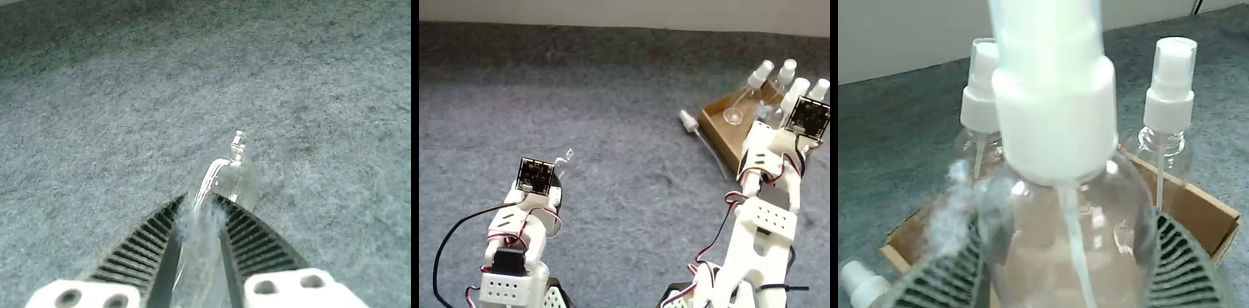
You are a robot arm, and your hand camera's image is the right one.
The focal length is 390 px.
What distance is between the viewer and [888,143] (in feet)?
1.112

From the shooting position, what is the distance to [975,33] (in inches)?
15.92

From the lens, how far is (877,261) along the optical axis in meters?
0.268

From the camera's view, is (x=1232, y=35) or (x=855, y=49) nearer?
(x=855, y=49)

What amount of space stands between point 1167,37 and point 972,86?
32.5 cm

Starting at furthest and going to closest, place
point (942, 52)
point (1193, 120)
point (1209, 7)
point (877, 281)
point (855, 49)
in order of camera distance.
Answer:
point (1209, 7) → point (942, 52) → point (855, 49) → point (1193, 120) → point (877, 281)

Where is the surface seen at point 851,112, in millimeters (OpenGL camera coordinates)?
(-178, 39, -366)

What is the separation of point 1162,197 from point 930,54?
0.956ft

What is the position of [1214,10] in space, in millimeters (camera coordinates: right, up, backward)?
(217, 184, -479)

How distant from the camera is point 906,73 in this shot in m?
0.402

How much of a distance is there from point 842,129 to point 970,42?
0.494ft

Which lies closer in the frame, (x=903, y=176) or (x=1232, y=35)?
(x=903, y=176)

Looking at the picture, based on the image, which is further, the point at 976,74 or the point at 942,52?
the point at 942,52

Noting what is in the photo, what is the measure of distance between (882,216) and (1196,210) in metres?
0.221

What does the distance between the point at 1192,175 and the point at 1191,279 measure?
233 millimetres

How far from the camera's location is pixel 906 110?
1.200 feet

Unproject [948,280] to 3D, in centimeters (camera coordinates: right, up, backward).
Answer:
(-2.2, -2.9, -9.2)

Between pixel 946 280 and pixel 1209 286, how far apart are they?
59mm

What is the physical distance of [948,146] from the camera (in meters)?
0.335

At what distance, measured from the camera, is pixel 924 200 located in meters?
0.299

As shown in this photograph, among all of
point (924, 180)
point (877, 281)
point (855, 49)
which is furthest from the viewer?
point (855, 49)

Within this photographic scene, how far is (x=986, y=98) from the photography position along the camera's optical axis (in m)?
0.184

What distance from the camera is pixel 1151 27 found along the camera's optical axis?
45.1 centimetres
